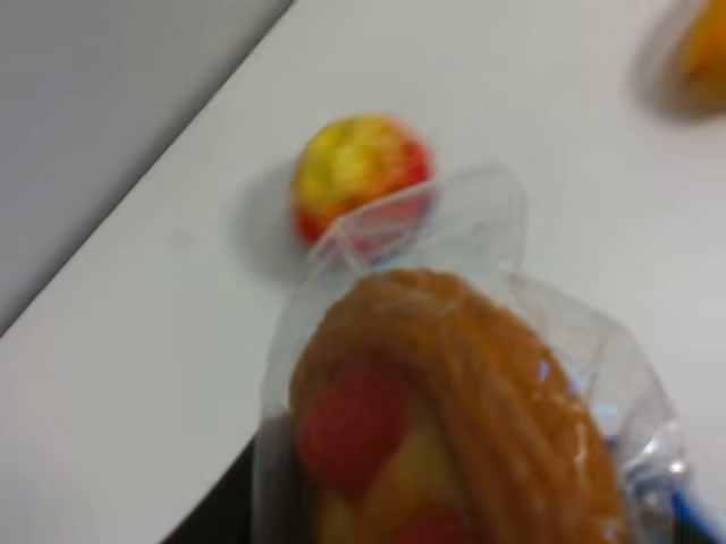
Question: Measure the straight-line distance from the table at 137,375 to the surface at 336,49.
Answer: 19.1 centimeters

